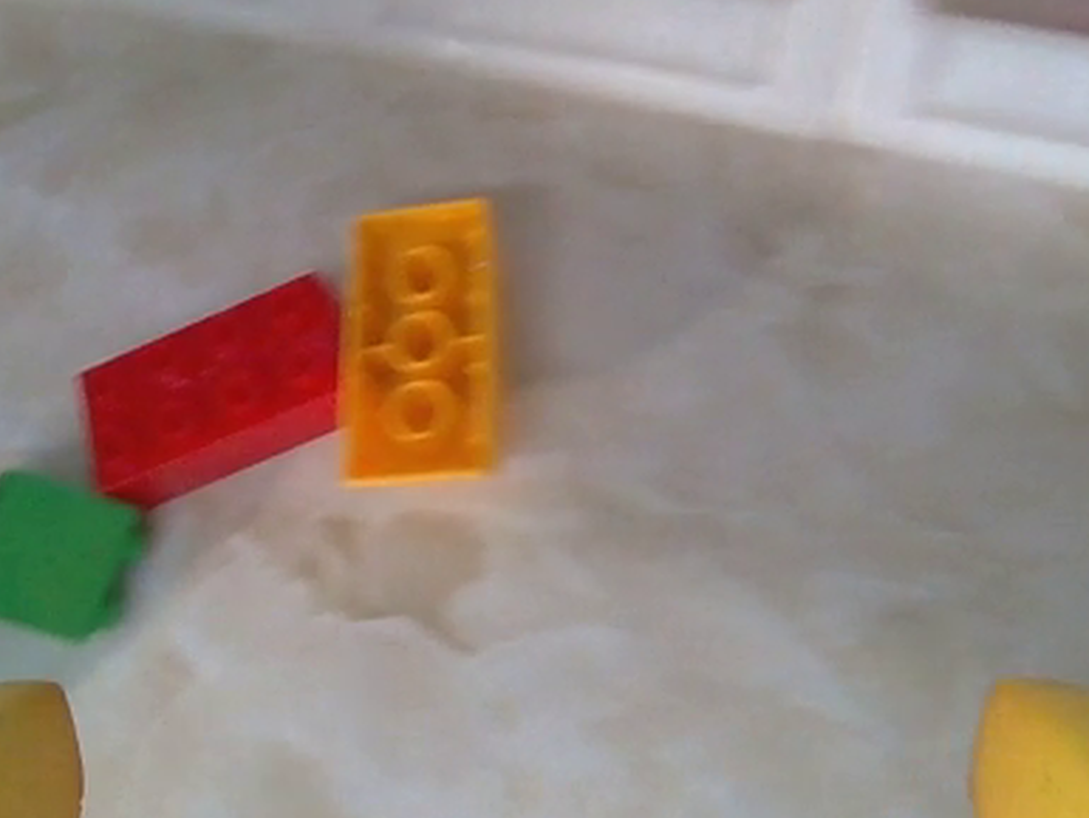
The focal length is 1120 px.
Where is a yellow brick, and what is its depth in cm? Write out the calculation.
Location: (422, 360)
Edge pixels: (346, 342), (496, 342)
Size in the image = 496 - 346 = 150 px
Real size ≈ 3.4 cm
Distance from the camera = focal length * real size / size in the image = 1120 * 3.4 / 150 = 25.4 cm
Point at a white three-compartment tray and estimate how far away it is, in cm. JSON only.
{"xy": [912, 35], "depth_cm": 21.5}
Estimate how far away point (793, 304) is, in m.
0.25
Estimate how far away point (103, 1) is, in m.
0.29
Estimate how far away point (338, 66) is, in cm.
30.5
